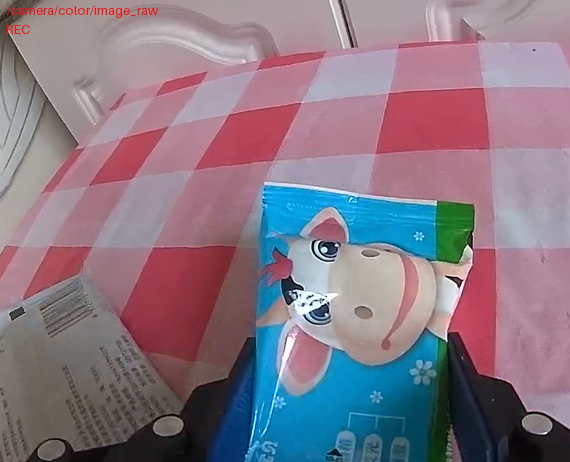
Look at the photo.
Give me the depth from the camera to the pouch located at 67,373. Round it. 15 centimetres.
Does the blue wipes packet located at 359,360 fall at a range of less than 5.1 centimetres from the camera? No.
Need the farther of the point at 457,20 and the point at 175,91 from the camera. The point at 175,91.
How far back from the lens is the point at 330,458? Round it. 9 centimetres.
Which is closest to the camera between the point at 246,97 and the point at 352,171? The point at 352,171.
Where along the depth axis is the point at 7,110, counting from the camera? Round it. 48 centimetres.
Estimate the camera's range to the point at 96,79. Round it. 41 centimetres.
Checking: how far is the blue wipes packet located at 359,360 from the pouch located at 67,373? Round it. 12 centimetres.
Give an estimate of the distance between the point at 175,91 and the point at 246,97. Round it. 10 centimetres.
